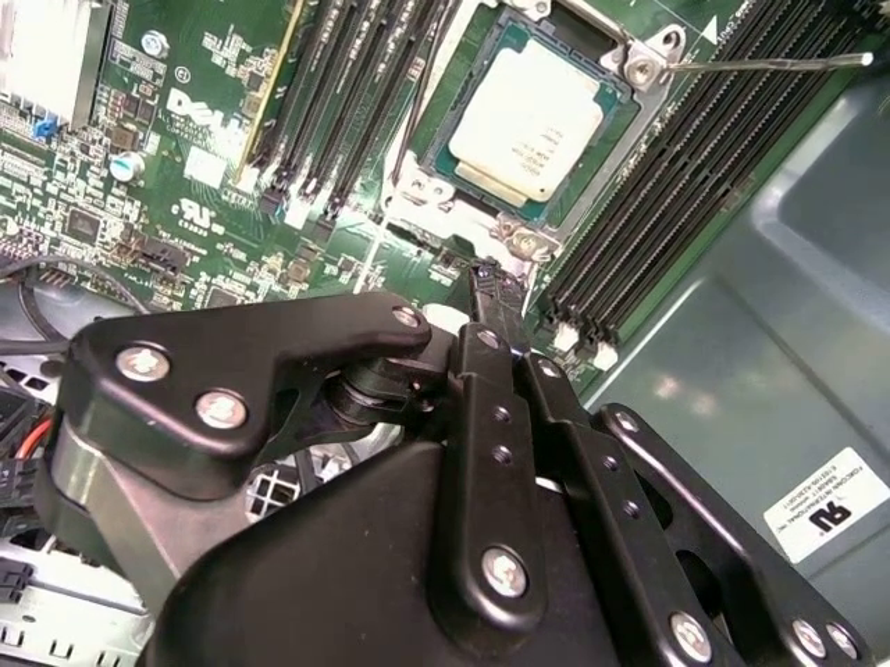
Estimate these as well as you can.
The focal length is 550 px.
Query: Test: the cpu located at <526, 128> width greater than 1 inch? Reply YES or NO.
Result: YES
